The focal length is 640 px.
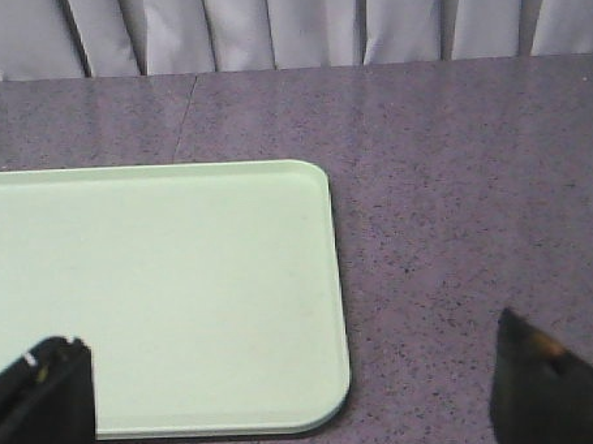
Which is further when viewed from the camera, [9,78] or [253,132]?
[9,78]

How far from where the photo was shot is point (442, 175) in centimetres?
54.1

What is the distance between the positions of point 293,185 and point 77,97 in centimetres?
30.6

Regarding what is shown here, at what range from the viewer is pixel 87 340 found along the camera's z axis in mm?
394

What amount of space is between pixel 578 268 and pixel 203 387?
26.0 centimetres

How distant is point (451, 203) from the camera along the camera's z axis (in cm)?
50.8

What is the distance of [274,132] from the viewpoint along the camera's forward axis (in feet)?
2.006

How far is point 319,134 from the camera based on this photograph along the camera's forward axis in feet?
1.981

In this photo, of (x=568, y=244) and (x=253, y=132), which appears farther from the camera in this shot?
(x=253, y=132)

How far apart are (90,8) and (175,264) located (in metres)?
0.387

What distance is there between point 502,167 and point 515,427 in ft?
1.533

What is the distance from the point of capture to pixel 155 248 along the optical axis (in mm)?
462

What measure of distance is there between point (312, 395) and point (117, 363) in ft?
0.382

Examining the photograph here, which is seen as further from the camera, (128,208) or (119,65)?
(119,65)

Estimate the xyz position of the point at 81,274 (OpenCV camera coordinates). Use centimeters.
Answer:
(-14.8, 3.6, 44.0)

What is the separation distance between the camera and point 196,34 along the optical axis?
720mm

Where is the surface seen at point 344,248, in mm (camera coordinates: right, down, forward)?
(35, 19, 466)

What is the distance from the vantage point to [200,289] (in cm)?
43.0

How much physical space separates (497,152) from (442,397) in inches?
10.87

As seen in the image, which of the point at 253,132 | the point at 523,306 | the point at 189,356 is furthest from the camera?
the point at 253,132

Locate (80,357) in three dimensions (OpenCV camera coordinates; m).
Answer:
(-0.037, 0.023, 0.109)

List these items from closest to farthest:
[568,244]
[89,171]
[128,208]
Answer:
[568,244]
[128,208]
[89,171]

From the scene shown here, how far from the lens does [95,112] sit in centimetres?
66.0
